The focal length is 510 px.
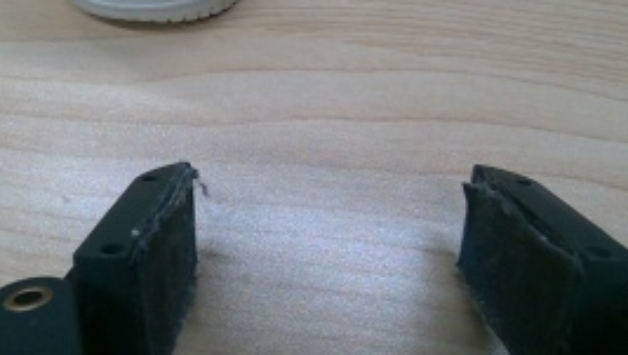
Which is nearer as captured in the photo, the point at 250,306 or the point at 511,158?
the point at 250,306

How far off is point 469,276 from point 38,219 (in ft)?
0.302

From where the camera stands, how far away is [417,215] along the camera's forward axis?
115mm

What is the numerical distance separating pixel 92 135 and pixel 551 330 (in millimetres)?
105

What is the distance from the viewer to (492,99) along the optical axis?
13.3 centimetres

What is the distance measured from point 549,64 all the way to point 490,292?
0.266ft

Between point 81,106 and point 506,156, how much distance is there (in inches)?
4.13

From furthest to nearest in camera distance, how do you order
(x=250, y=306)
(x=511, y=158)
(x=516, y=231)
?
1. (x=511, y=158)
2. (x=250, y=306)
3. (x=516, y=231)

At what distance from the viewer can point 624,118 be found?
132 mm

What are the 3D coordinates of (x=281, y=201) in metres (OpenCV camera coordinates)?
(-0.008, 0.005, 0.115)

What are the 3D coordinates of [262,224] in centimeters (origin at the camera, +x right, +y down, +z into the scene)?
(-1.1, 1.0, 11.2)

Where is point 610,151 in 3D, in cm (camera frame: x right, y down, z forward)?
(7.1, -0.6, 12.7)

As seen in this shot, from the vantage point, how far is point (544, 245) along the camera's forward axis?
7.1 cm

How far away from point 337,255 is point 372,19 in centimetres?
7.1

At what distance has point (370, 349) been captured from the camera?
0.100 meters

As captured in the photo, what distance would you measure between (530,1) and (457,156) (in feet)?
0.201

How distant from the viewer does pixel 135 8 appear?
5.07 inches

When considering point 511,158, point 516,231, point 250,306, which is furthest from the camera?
point 511,158

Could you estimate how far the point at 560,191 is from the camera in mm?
120

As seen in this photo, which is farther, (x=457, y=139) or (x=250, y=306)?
(x=457, y=139)

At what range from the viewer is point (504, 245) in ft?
0.266

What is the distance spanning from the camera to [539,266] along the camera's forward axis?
7.2 centimetres

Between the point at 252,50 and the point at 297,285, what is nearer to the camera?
the point at 297,285
